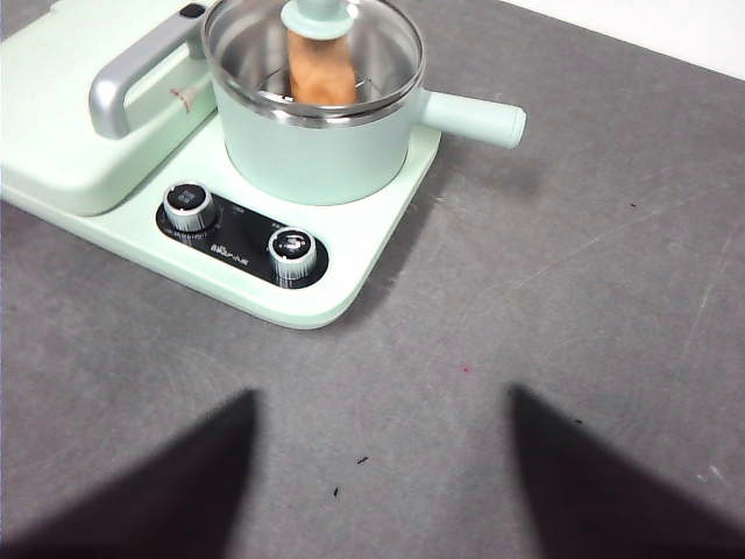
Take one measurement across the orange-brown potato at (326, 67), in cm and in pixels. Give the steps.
True size ≈ 4.7 cm
Opposite edges: (289, 70), (353, 65)
Apparent size = sqrt((353 - 289)^2 + (70 - 65)^2) = 64 px
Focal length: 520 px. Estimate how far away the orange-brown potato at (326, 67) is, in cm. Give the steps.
Depth = focal length * true size / apparent size = 520 * 4.7 / 64 = 38.2 cm
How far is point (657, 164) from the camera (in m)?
0.560
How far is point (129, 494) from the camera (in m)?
0.078
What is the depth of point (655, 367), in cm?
42.6
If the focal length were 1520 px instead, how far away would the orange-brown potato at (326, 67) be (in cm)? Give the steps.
Depth = focal length * true size / apparent size = 1520 * 4.7 / 64 = 111.6 cm
